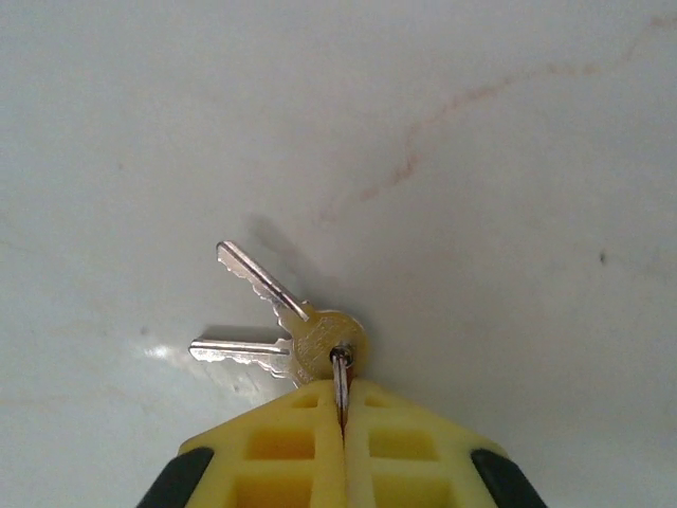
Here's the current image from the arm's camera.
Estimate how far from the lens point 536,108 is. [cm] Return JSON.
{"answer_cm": 8.1}
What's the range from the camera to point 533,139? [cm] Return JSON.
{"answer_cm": 8.2}
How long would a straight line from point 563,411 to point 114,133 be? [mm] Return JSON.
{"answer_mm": 118}
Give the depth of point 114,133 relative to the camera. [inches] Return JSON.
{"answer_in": 3.7}
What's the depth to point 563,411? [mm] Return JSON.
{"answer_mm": 90}
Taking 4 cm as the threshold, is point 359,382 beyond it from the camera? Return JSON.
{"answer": true}
